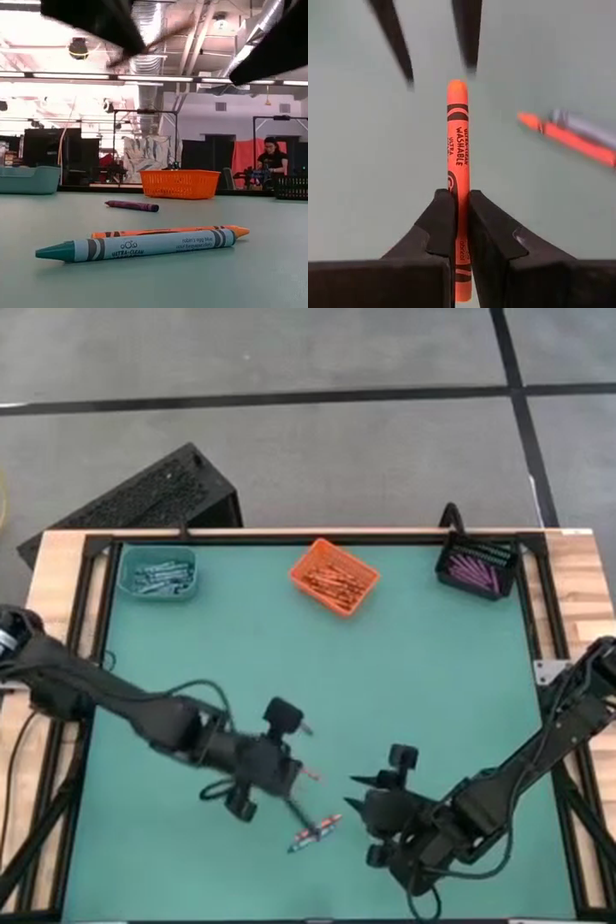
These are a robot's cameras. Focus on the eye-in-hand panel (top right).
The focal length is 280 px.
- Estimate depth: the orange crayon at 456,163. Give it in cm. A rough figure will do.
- 10 centimeters
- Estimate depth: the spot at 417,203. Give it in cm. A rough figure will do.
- 27 centimeters
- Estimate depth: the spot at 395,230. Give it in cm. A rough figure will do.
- 27 centimeters
